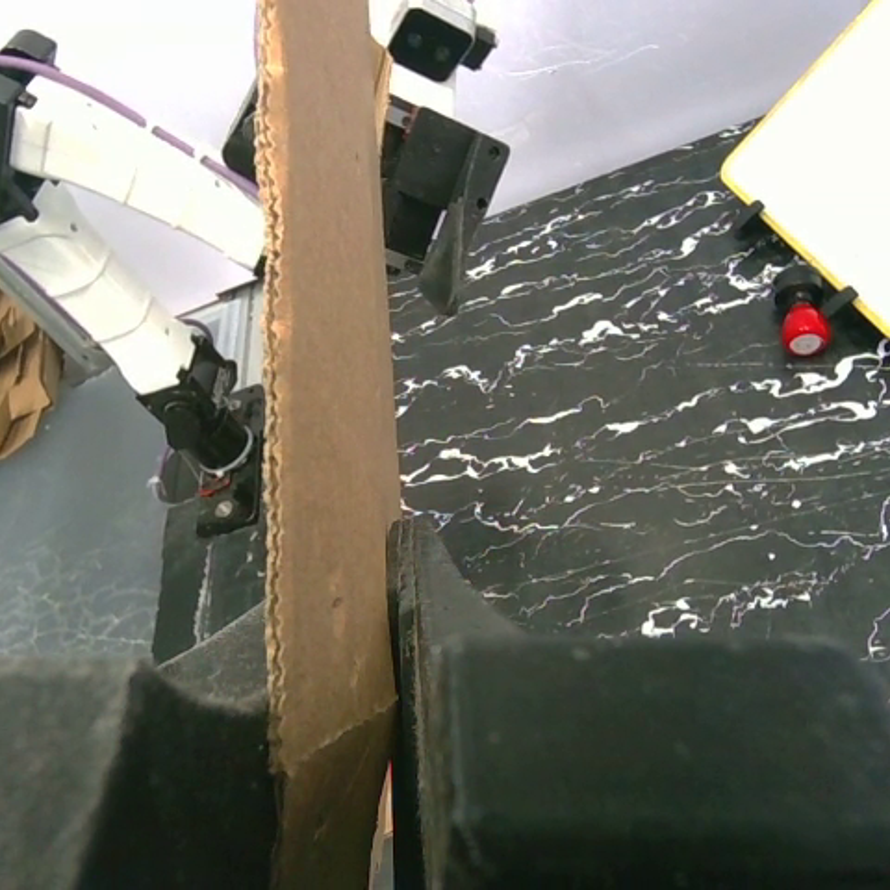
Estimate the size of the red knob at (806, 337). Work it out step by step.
Real size ≈ 4.3 cm
Opposite edges: (806, 305), (806, 356)
Size in pixels = 356 − 305 = 51 px
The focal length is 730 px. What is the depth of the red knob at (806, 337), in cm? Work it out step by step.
Distance from the camera = focal length × real size / size in pixels = 730 × 4.3 / 51 = 61.5 cm
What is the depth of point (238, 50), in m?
0.771
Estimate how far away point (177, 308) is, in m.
1.024
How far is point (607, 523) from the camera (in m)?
0.592
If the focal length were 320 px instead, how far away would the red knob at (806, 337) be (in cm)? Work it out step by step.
Distance from the camera = focal length × real size / size in pixels = 320 × 4.3 / 51 = 27.0 cm
